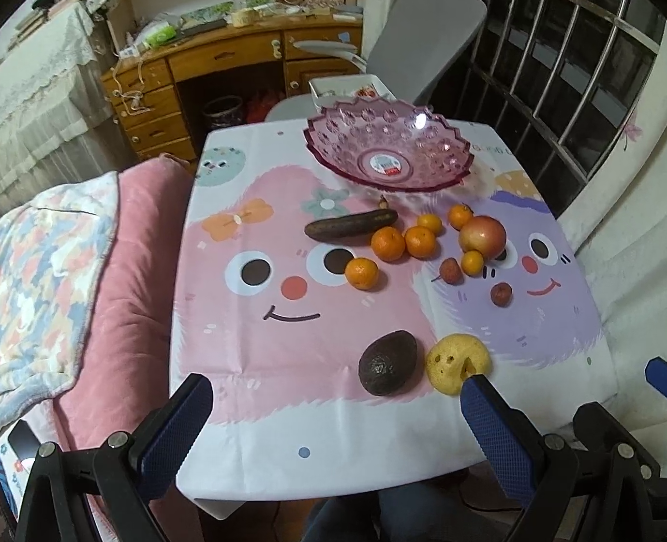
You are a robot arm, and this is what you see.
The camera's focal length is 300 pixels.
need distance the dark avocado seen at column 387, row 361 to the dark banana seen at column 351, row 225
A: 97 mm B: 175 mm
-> B
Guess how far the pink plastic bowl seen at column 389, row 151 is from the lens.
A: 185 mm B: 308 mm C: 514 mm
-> C
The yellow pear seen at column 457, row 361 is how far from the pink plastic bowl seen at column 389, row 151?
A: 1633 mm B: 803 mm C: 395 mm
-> C
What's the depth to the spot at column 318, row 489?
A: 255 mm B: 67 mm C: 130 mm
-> A
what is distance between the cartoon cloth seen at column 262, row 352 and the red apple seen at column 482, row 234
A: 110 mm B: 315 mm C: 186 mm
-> B
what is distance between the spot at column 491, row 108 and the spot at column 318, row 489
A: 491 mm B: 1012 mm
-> B
